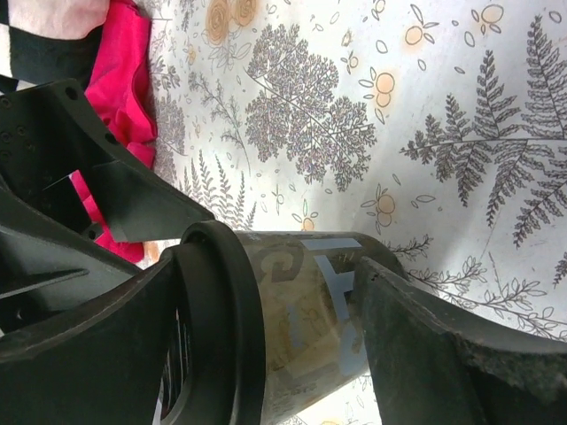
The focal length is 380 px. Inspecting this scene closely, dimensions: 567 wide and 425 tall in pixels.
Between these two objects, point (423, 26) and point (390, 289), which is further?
point (423, 26)

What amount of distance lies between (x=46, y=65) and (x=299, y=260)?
1.615 ft

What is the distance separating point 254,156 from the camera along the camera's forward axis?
28.6 cm

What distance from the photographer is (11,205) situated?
0.503ft

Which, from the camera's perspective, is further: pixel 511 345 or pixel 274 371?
pixel 274 371

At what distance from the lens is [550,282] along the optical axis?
0.477ft

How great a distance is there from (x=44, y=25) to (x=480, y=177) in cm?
47.2

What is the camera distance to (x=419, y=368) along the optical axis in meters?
0.085

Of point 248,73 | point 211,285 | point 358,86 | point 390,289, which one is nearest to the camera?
point 390,289

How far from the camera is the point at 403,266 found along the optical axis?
0.195m

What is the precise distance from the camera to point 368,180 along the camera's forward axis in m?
0.207

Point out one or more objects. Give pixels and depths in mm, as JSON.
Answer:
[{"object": "cup", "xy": [306, 301], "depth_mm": 140}, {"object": "lid", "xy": [226, 319], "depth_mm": 123}]

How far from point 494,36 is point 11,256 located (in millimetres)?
224

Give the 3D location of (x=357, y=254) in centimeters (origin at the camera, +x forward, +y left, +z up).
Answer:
(17.1, -3.3, -1.9)

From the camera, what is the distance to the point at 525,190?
149 mm

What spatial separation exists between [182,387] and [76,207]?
14.4 cm

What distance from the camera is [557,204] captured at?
0.465ft

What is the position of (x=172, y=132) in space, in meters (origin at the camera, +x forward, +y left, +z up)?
(0.398, 0.117, 0.084)
